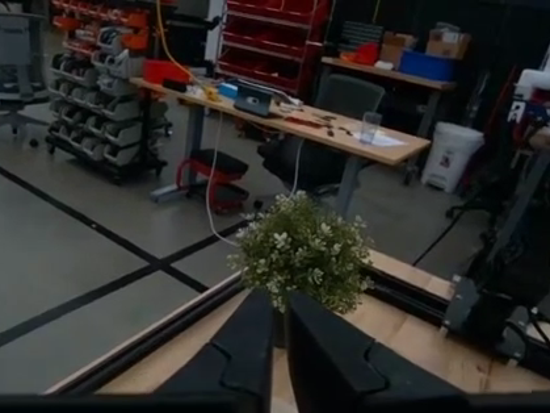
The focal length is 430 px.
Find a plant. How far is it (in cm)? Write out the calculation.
Position in the image: (303, 255)
Endpoints: (242, 229), (367, 286)
Span in pixels = √((367 − 242)² + (286 − 229)²) = 137 px
Real span ≈ 18.4 cm
Distance from the camera = focal length × real span / span in pixels = 430 × 18.4 / 137 = 57.8 cm
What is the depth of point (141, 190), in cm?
338.6
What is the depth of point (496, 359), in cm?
68.8
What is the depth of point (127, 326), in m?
1.992
